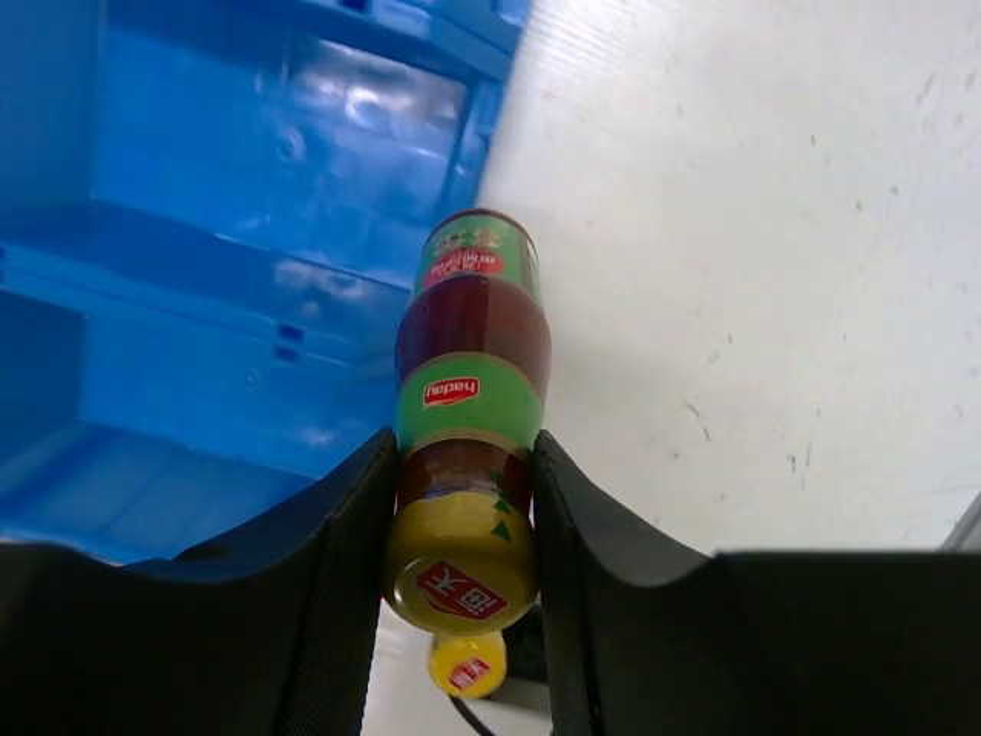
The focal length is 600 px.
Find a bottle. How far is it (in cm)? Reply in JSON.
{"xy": [468, 385], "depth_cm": 15.2}
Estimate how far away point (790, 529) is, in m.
0.450
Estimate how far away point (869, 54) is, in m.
0.336
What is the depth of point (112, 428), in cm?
41.2
